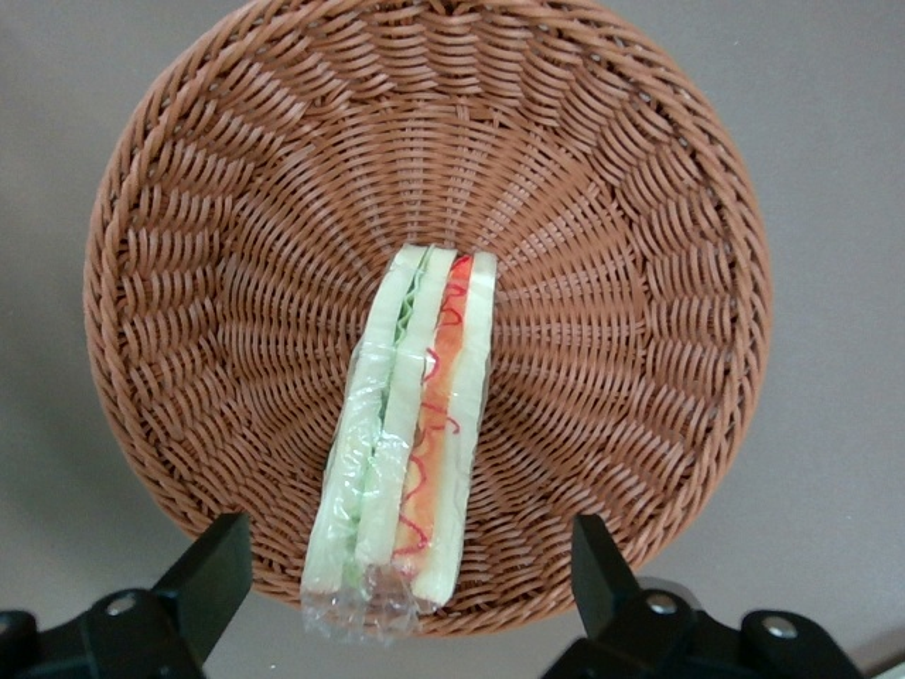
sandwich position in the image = x=410, y=425
